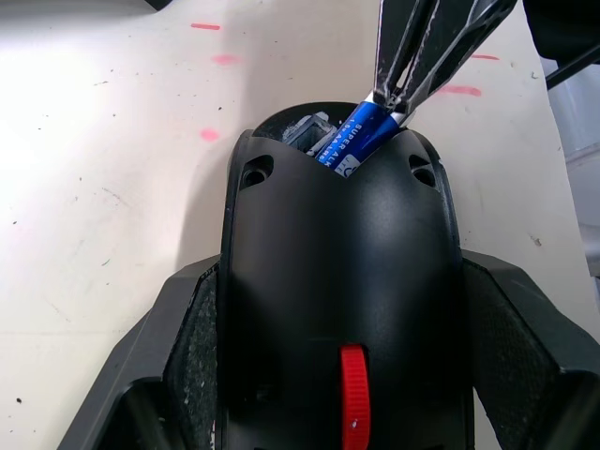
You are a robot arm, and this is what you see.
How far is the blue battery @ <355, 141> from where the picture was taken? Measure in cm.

approximately 9.9cm

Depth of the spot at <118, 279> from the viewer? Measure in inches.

approximately 4.2in

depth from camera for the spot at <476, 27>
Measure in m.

approximately 0.081m

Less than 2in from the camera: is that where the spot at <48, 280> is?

no

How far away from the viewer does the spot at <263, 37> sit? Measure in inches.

approximately 6.1in

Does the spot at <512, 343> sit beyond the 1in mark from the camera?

yes

